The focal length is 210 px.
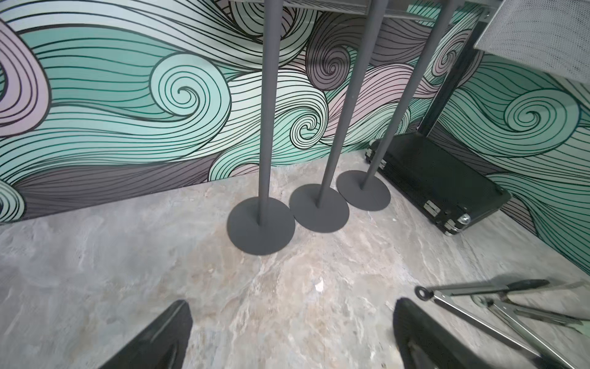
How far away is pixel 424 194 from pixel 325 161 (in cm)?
26.3

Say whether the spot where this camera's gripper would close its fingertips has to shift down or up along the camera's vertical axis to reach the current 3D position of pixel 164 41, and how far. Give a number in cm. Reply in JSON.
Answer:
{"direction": "up", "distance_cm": 27.2}

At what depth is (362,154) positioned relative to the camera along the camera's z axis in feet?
2.175

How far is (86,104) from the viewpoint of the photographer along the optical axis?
0.341 meters

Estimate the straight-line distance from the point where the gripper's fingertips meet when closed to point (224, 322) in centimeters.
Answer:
27.5

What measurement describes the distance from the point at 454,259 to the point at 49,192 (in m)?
0.818

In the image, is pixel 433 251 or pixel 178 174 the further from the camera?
pixel 178 174

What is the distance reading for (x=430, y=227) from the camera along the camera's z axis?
483 mm

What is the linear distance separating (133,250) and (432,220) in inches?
24.77

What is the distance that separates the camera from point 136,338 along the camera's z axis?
0.070 meters

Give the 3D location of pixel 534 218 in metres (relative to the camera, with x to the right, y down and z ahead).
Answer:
(0.656, 0.075, 0.557)

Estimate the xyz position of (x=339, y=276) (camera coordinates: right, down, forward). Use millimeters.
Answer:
(89, 152, 381)

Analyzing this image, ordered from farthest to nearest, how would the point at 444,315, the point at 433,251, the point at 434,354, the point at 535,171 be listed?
the point at 535,171 > the point at 433,251 > the point at 444,315 > the point at 434,354

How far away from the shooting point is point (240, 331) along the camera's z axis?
30.6 cm

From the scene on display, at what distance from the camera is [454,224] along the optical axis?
44.8 centimetres

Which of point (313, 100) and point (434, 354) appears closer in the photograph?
point (434, 354)

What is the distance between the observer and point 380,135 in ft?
2.337

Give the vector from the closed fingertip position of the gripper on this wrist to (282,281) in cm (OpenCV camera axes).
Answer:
(-1.5, 10.2, 26.9)

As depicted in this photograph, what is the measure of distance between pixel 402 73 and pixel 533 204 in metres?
0.482

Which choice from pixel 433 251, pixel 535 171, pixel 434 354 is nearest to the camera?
pixel 434 354

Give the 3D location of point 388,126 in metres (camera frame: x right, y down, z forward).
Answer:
(0.203, -0.120, 0.430)

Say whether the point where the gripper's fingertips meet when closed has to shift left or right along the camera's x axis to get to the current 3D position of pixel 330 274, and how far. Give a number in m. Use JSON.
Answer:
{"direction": "right", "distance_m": 0.072}

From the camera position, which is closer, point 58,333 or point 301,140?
point 58,333

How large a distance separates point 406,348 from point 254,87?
0.456m

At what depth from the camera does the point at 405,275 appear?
395mm

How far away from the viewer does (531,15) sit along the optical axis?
17.10 inches

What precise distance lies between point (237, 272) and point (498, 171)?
76.5cm
